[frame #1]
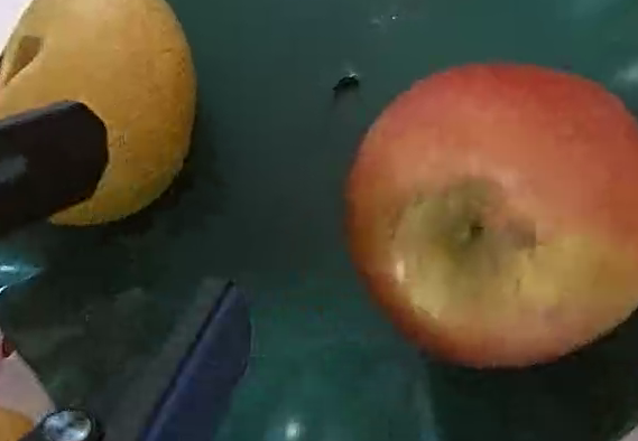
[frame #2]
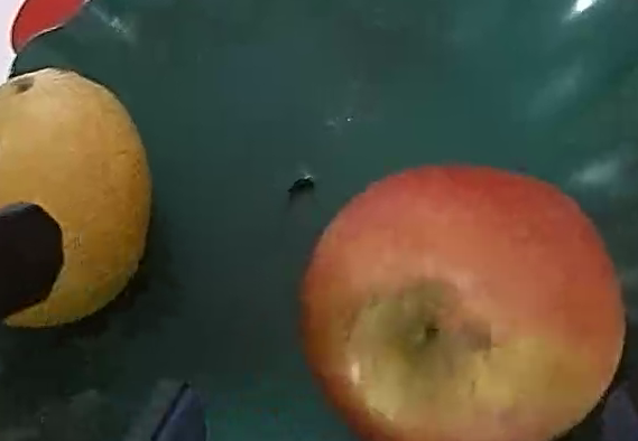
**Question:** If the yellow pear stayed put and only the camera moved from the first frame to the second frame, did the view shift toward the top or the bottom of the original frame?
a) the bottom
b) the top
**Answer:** b

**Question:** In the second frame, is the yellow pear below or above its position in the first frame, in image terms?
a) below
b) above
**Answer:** a

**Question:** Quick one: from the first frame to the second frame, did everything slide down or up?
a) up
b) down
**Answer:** b

